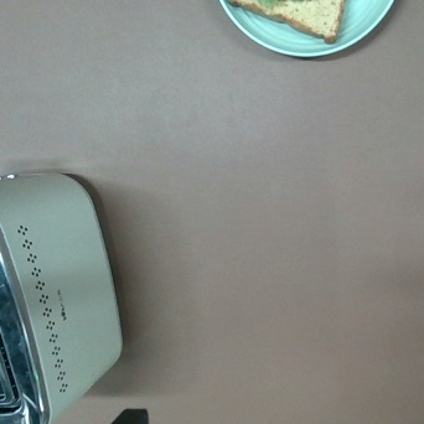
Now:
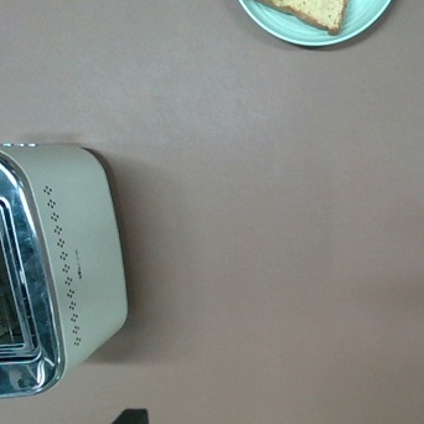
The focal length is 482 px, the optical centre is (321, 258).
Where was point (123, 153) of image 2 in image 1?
[110, 177]
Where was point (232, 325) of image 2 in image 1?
[233, 356]
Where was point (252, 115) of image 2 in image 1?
[245, 134]
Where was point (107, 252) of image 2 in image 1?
[95, 286]
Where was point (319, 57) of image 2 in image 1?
[315, 68]
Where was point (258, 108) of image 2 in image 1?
[251, 126]
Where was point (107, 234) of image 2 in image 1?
[95, 267]
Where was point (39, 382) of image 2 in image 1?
out of view
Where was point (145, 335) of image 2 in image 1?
[142, 367]
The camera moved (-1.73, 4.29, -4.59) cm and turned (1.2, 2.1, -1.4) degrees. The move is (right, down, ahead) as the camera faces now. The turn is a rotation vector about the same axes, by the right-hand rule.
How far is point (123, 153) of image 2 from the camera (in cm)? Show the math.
Match in image 1: (110, 177)
Lens distortion: small
Corrected for the turn = (110, 177) rotated by (-1.2, -2.1, 1.4) degrees = (91, 181)
Disparity in x = 91 - 123 = -32 px
Pixels from centre = 91 - 321 = -230 px
Depth = (focal length * move right - pixels from centre * move ahead) / disparity = (482 * (-1.73) - (-230) * (-4.59)) / (-32) = (-833.86 - 1055.7) / (-32) = -1889.56 / (-32) = 59.0 cm
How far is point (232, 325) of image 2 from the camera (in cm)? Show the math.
Match in image 1: (233, 356)
Lens distortion: small
Corrected for the turn = (233, 356) rotated by (-1.2, -2.1, 1.4) degrees = (212, 365)
Disparity in y = 365 - 325 = 40 px
Pixels from centre = 365 - 258 = 107 px
Depth = (focal length * move down - pixels from centre * move ahead) / disparity = (482 * 4.29 - 107 * (-4.59)) / 40 = (2067.78 - (-491.13)) / 40 = 2558.91 / 40 = 64.0 cm
